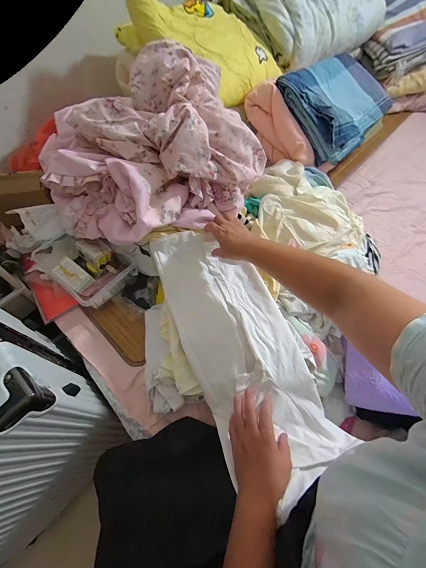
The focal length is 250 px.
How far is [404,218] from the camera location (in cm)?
82.6

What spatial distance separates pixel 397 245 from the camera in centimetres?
78.3

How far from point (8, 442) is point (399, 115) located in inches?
65.56

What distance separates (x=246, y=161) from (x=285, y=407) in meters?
0.52

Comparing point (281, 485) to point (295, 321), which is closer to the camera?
point (281, 485)

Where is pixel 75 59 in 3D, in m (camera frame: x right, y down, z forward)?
(-0.445, -0.724, 0.799)

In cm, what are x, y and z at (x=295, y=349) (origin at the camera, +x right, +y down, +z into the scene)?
(16.7, 13.1, 49.8)

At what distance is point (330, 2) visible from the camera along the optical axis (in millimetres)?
824

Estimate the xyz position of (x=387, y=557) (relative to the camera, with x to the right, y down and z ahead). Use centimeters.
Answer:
(13.0, 20.4, 18.4)

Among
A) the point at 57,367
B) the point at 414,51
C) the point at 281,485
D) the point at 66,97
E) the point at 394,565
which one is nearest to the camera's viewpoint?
the point at 394,565

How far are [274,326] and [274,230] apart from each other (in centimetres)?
27.4

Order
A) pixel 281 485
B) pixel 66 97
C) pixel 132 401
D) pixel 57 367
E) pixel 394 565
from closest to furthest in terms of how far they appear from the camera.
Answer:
pixel 394 565, pixel 281 485, pixel 57 367, pixel 132 401, pixel 66 97

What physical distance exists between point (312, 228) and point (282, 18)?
683 mm

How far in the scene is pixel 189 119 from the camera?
18.17 inches

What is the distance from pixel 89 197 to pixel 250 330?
1.487ft

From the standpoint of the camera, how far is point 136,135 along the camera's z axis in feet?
1.59

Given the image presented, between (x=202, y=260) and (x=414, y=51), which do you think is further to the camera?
(x=414, y=51)

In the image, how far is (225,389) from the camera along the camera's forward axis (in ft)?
1.56

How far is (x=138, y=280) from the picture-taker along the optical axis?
0.68m

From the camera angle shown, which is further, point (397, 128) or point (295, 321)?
point (397, 128)

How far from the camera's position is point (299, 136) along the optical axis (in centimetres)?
72.3

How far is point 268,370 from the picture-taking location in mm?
462

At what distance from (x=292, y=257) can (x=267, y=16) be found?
871 mm
